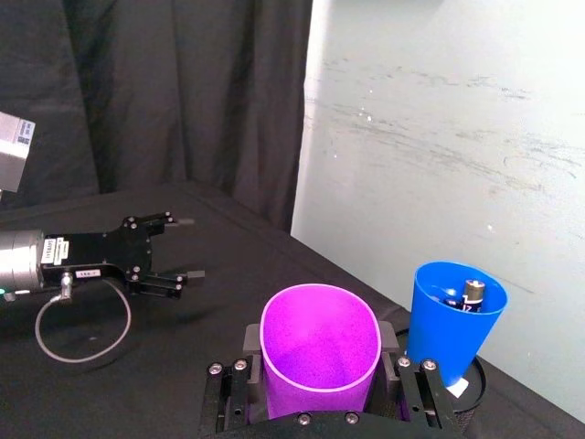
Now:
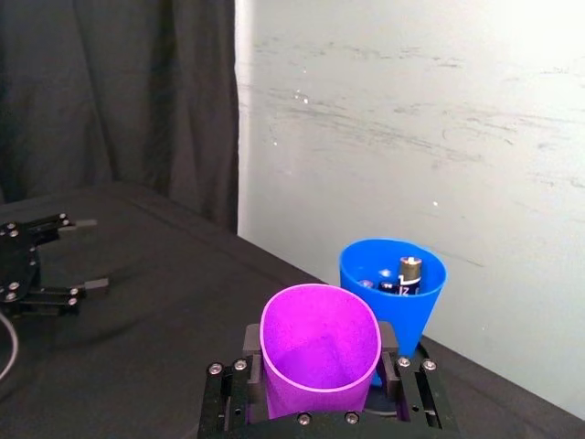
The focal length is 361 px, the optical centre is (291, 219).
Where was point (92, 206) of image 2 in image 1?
[170, 202]
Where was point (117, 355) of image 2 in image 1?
[201, 335]
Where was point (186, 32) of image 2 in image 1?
[263, 49]
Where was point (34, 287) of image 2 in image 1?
[149, 272]
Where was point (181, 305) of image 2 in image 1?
[252, 299]
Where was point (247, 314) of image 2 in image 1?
hidden
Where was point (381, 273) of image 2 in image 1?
[447, 291]
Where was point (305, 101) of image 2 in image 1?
[369, 118]
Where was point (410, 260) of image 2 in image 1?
[475, 283]
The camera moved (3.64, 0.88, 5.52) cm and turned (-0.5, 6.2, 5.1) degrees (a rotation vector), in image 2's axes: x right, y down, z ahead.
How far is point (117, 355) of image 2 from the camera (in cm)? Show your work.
Same point in image 1: (201, 335)
Lens distortion: small
Corrected for the turn = (201, 335) rotated by (0.5, -6.2, -5.1) degrees = (170, 345)
Disparity in x = 170 - 117 = 53 px
Pixels from centre = 170 - 291 = -121 px
Depth = (focal length · move right - pixels from centre · move ahead) / disparity = (361 · 3.64 - (-121) · 5.52) / 53 = (1314.04 - (-667.92)) / 53 = 1981.96 / 53 = 37.4 cm
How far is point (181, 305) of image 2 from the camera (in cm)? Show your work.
Same point in image 1: (252, 299)
Lens distortion: small
Corrected for the turn = (252, 299) rotated by (0.5, -6.2, -5.1) degrees = (219, 302)
Disparity in x = 219 - 181 = 38 px
Pixels from centre = 219 - 291 = -72 px
Depth = (focal length · move right - pixels from centre · move ahead) / disparity = (361 · 3.64 - (-72) · 5.52) / 38 = (1314.04 - (-397.44)) / 38 = 1711.48 / 38 = 45.0 cm
